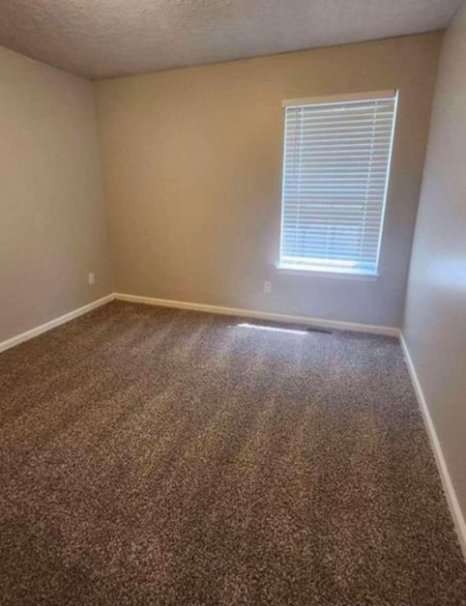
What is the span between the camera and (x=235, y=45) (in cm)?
244

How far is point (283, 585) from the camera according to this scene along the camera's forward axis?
3.88 feet

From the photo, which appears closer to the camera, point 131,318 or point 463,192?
point 463,192

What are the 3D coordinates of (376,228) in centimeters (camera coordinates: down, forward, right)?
(-67, 285, 125)

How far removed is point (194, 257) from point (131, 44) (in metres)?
1.90

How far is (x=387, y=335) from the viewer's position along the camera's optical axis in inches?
120

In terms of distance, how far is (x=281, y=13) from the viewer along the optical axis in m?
1.97

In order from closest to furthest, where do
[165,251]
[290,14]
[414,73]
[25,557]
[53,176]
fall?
[25,557], [290,14], [414,73], [53,176], [165,251]

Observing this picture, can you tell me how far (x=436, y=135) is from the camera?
7.32ft

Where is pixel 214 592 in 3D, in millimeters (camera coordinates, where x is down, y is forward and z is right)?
(969, 1155, -67)

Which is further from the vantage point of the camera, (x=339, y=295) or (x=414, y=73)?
(x=339, y=295)

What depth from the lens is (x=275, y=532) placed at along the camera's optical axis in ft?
4.45

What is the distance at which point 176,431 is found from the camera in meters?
1.87

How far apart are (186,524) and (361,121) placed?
298cm

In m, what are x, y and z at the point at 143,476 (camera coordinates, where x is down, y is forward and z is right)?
(0.82, 1.59, -0.43)

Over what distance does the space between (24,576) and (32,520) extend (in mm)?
223

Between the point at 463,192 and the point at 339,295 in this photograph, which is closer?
the point at 463,192

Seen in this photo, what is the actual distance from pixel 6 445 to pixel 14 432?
0.09 meters

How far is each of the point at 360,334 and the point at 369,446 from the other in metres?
1.43

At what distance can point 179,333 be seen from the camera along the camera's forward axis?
307 cm

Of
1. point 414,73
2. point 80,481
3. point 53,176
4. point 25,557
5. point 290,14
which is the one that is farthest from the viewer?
point 53,176

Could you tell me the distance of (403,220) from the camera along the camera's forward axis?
2.75 m

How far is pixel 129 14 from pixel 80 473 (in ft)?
8.77
